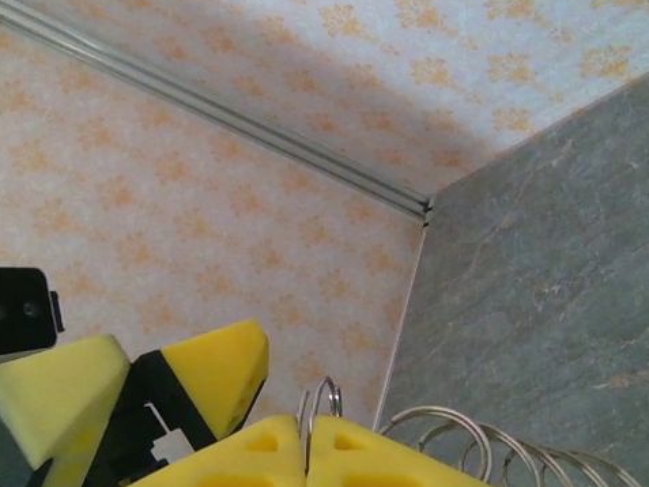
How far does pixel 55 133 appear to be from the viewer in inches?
30.04

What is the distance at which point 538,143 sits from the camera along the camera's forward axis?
0.666 metres

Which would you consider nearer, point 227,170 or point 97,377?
point 97,377

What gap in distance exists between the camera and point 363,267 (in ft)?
2.960

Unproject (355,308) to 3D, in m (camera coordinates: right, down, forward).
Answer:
(0.051, 0.107, 0.882)

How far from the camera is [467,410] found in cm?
58.6

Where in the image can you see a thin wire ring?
(323,399)

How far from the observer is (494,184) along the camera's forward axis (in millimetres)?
723

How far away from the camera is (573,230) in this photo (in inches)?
21.55

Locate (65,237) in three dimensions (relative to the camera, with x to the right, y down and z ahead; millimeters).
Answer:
(-366, -9, 741)

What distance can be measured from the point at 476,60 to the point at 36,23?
627 millimetres

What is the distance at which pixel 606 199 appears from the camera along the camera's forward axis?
52.2 cm

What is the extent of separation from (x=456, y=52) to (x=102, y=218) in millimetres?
531

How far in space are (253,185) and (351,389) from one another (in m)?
0.363

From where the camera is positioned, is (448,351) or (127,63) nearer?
(448,351)

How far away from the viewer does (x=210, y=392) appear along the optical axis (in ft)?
0.790

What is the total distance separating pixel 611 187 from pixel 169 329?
1.936 feet

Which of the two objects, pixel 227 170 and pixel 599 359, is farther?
pixel 227 170
